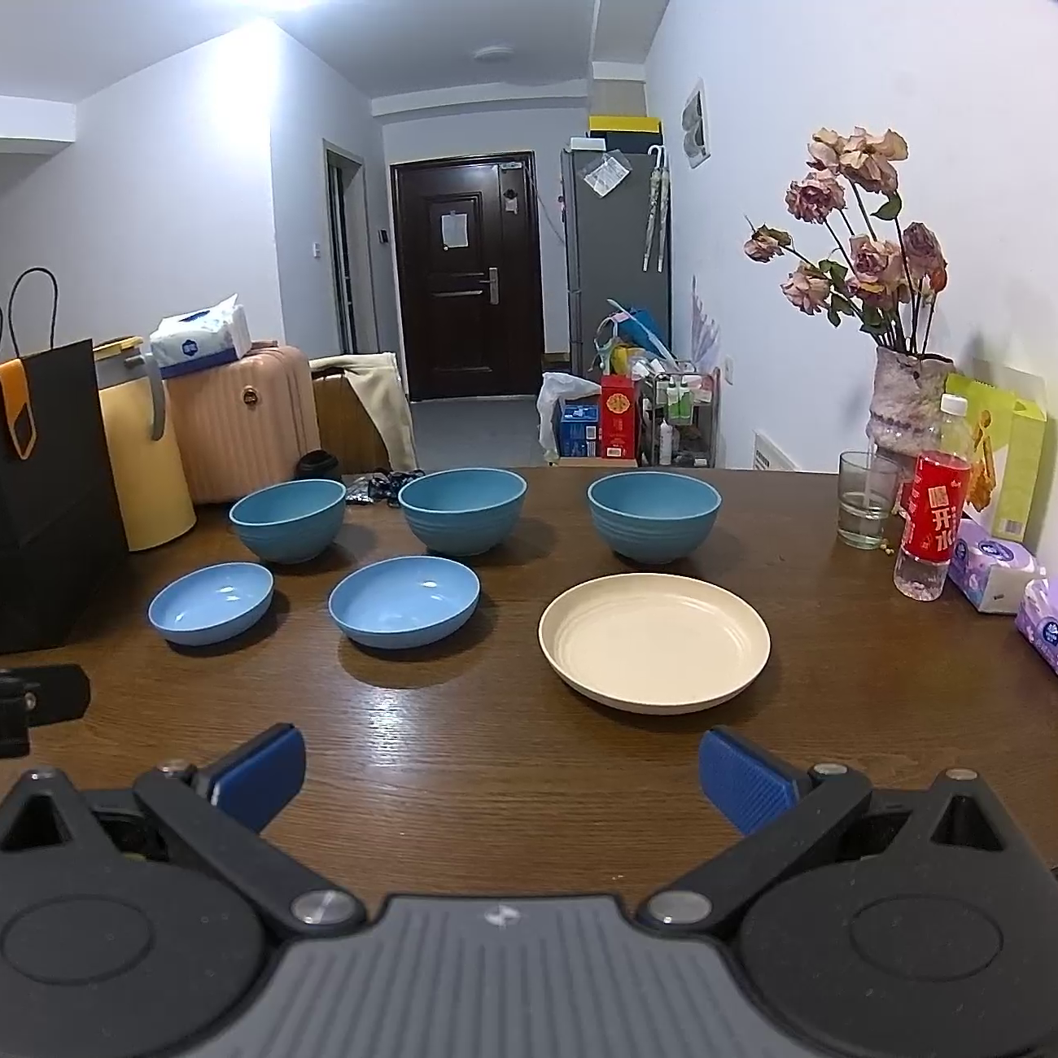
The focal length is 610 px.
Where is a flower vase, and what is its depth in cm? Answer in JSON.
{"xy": [907, 387], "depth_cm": 68.6}
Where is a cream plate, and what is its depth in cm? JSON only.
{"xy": [658, 644], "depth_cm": 52.1}
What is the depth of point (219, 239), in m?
2.53
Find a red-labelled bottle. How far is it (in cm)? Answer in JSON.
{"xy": [943, 468], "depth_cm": 49.0}
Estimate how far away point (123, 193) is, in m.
2.34
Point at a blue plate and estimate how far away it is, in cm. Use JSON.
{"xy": [396, 604], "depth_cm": 60.8}
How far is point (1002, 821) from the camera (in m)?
0.06
